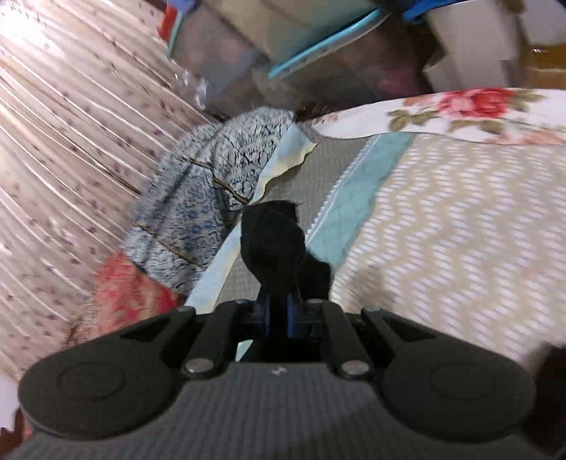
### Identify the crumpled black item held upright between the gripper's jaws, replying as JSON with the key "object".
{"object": "piece of black fabric"}

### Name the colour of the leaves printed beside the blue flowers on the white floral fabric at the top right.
The flowers are red, not blue; the leaves are green.

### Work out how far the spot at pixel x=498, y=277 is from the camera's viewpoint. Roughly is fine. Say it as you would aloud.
Fifteen centimetres.

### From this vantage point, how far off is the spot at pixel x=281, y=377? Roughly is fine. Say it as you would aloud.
Five centimetres.

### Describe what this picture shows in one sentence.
A gripper holds a crumpled black cloth above a bed with patterned bedding, with other fabrics, a pleated curtain and storage bins in the background.

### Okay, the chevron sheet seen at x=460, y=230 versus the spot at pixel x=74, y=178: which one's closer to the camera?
The chevron sheet seen at x=460, y=230.

